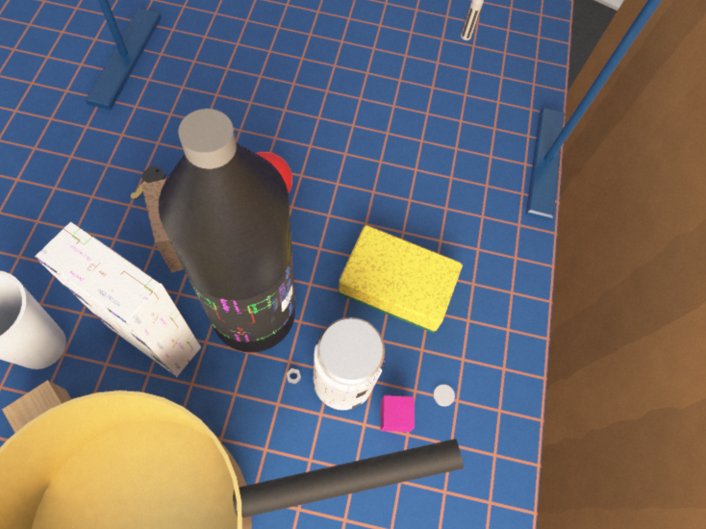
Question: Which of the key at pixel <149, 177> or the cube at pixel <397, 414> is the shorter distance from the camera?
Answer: The cube

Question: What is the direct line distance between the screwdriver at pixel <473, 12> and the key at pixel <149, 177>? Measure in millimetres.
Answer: 393 mm

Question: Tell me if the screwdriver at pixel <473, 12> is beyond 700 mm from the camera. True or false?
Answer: False

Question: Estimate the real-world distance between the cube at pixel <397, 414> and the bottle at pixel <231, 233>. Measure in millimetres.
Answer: 270 mm

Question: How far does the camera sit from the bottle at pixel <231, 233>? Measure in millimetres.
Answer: 361 mm

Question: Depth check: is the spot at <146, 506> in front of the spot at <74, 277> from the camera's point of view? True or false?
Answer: False

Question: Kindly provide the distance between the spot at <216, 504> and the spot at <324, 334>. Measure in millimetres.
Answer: 195 mm

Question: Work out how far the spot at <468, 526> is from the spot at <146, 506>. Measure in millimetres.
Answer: 296 mm

